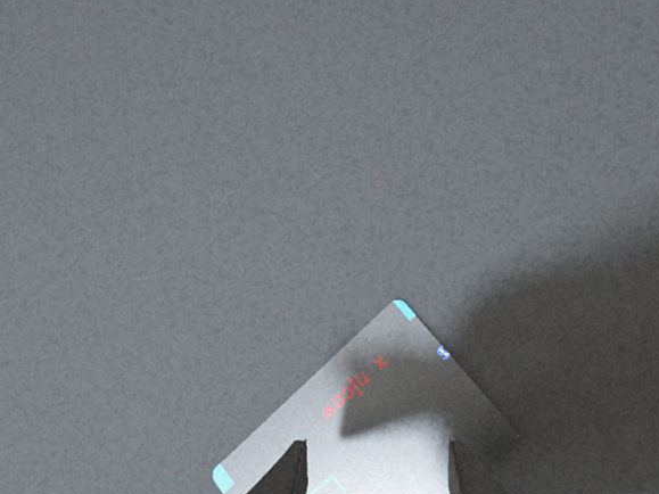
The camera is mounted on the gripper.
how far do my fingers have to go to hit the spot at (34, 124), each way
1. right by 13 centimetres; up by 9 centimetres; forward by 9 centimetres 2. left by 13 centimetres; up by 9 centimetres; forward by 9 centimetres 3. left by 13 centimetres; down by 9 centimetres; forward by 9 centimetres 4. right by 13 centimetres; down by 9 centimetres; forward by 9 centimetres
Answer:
2.
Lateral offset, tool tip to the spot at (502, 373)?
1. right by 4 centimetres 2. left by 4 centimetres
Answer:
1.
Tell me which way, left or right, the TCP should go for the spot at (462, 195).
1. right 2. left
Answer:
1.
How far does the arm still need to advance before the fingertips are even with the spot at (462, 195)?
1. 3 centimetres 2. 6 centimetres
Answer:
1.
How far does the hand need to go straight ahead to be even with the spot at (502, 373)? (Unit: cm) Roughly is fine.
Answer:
1 centimetre.
